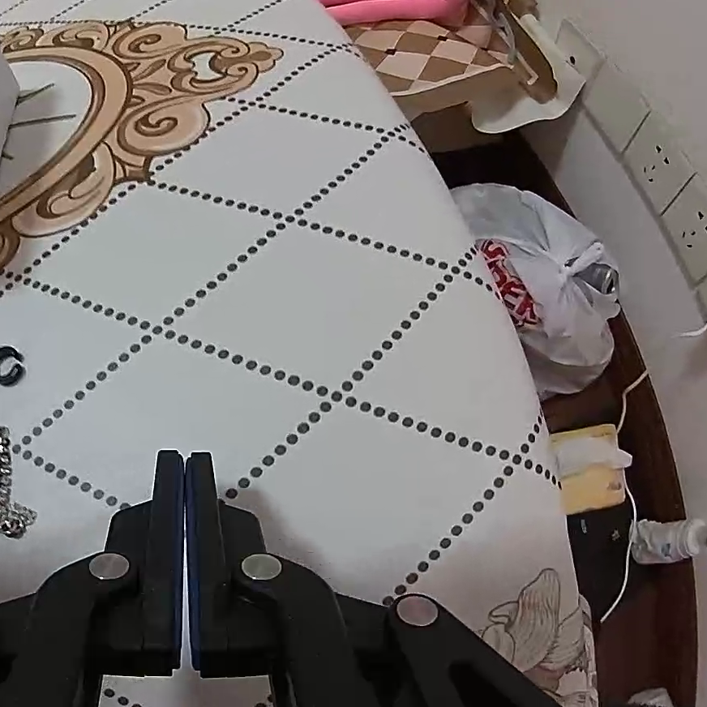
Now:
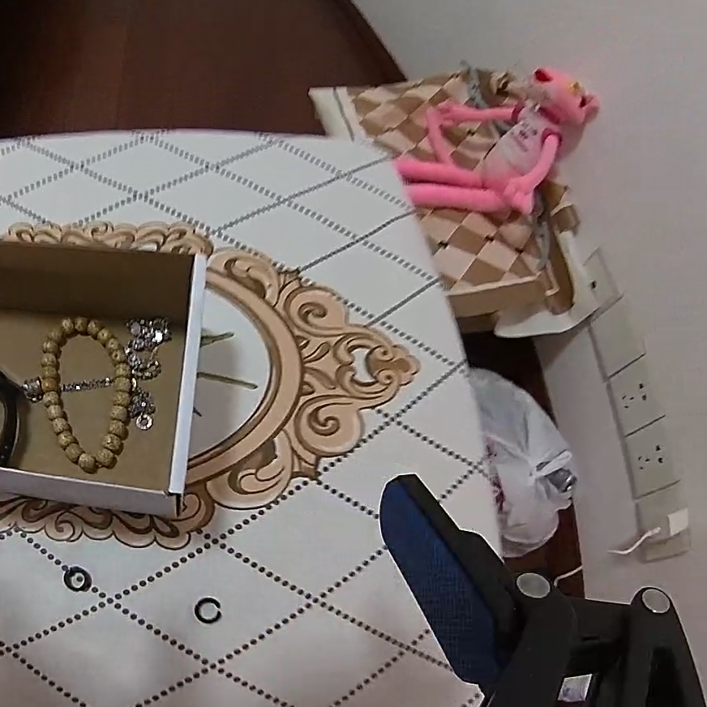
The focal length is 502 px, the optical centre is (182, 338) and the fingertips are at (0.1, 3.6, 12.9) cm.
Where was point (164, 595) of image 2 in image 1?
out of view
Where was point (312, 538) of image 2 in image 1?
[140, 245]
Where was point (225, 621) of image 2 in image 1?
[27, 377]
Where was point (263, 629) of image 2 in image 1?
[81, 384]
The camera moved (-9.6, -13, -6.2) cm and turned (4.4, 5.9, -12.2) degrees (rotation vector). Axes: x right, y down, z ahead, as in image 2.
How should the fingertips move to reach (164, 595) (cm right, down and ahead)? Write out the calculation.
Same point in image 1: out of view, so can't triangulate
Depth by eye: about 23.1 cm
Right of the camera: about -0.9 cm
Down from the camera: about 13.1 cm
From the fingertips = (right, down, depth) - fingertips = (-0.9, 13.1, 23.1) - (0.1, 3.6, 12.9) = (-1.0, 9.5, 10.2) cm
Between the fingers? no
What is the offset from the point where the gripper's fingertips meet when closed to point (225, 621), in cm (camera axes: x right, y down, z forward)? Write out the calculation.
Same point in image 1: (27, 377)
Lens distortion: large, but it mostly cancels out here
Corrected for the turn = (27, 377) rotated by (-4.4, -5.9, 12.2) degrees = (-42, 377)
Shift in x = -42 - 225 = -267 px
Pixels from centre = -42 - 182 = -224 px
Depth = (focal length * move right - pixels from centre * move ahead) / shift = (502 * (-9.6) - (-224) * (-6.2)) / (-267) = (-4819.2 - 1388.8) / (-267) = -6208 / (-267) = 23.3 cm
Right of the camera: about 2.3 cm
Down from the camera: about 14.9 cm
From the fingertips = (right, down, depth) - fingertips = (2.3, 14.9, 23.3) - (0.1, 3.6, 12.9) = (2.2, 11.3, 10.4) cm
Between the fingers? no
